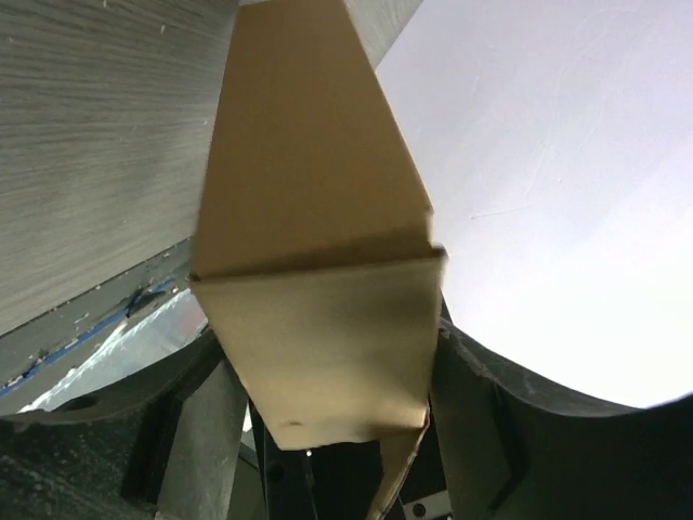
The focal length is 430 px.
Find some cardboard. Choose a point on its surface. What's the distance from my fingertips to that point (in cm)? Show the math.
Where the fingertips would meet: at (337, 314), depth ≈ 14.9 cm
Cardboard: at (318, 265), depth ≈ 8.3 cm
Forward = object depth - fingertip depth = 8.3 - 14.9 = -6.6 cm
Right of the fingertips ≈ -0.2 cm
Down from the fingertips ≈ -1.8 cm
Straight-line distance = sqrt(forward^2 + right^2 + down^2) = sqrt((-6.6)^2 + (-0.2)^2 + (-1.8)^2) = 6.8 cm
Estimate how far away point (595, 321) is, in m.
0.831
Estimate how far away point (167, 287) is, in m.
0.436
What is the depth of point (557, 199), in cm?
76.3
